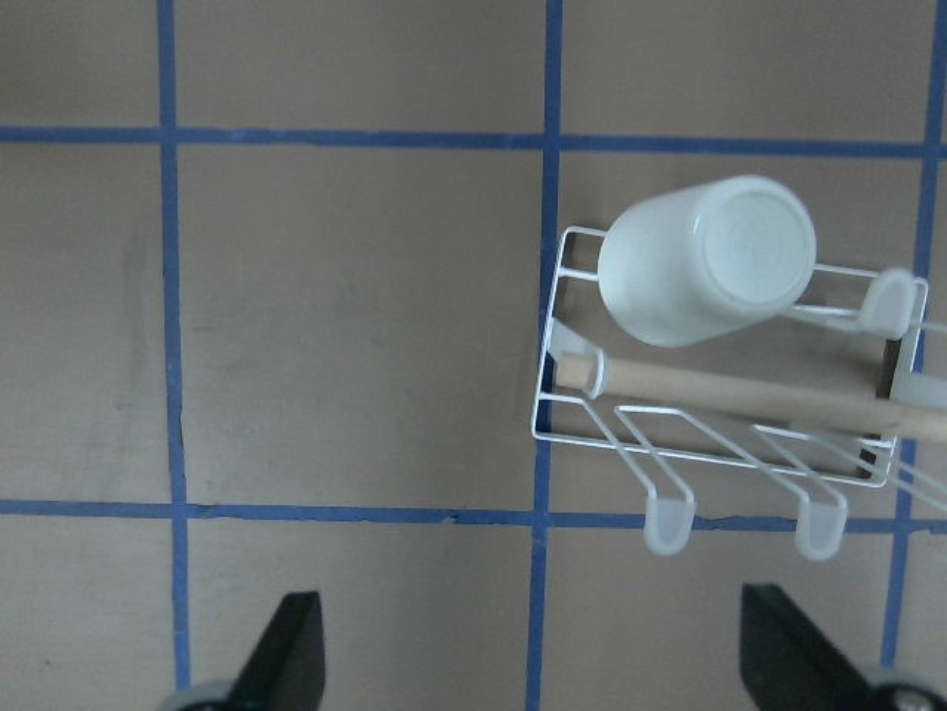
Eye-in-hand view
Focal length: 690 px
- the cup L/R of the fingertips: Right.
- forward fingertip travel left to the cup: 119 millimeters.
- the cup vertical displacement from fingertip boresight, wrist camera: 81 millimeters up.
